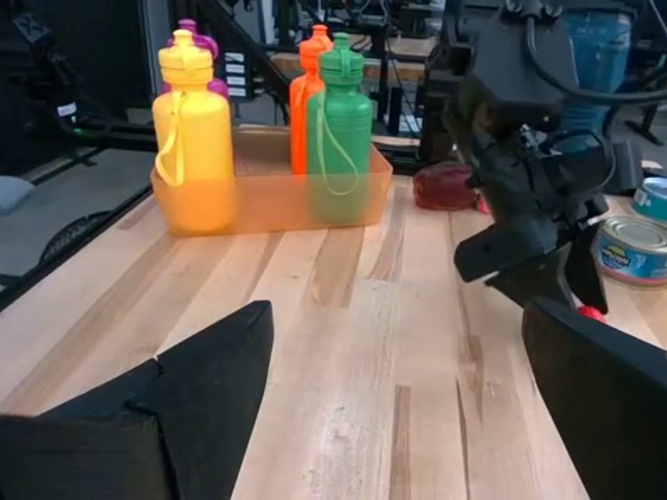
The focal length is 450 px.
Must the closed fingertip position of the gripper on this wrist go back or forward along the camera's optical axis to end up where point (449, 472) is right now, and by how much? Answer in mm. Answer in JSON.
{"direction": "forward", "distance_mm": 153}

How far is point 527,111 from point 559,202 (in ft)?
0.243

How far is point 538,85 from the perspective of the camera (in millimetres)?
257

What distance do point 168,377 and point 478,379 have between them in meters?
0.296

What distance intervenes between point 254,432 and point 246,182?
0.260 metres

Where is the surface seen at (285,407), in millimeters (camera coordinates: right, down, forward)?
(-31, 104, 301)

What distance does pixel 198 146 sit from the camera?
1.501 feet

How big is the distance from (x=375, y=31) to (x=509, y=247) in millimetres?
1576

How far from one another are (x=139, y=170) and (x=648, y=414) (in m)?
3.281

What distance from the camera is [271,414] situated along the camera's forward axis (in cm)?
29.7

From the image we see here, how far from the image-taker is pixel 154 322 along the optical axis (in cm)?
37.2

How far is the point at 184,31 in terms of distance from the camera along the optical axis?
43.5 cm

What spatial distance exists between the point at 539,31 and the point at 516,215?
0.386 feet

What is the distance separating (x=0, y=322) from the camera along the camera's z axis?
368 millimetres

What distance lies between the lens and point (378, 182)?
499 mm

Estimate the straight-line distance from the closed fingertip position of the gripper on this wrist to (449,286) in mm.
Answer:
331

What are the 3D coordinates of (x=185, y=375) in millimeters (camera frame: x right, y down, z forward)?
(-22, 19, 70)

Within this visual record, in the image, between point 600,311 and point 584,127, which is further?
point 600,311

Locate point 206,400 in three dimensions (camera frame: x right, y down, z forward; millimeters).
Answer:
(-20, 24, 74)

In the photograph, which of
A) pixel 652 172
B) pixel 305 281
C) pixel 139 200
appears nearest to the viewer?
pixel 305 281

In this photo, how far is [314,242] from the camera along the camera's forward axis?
19.30 inches

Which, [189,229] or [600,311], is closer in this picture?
[600,311]

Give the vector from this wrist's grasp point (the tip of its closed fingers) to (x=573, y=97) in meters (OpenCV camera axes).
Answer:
(0.122, -0.107, 0.145)

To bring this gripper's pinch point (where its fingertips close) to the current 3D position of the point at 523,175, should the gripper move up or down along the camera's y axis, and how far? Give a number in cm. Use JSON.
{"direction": "up", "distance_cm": 7.1}

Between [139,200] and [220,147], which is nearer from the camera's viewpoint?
[220,147]

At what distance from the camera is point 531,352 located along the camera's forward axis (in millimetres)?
99

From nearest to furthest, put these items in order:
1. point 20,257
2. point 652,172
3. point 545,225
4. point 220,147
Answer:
1. point 545,225
2. point 220,147
3. point 652,172
4. point 20,257
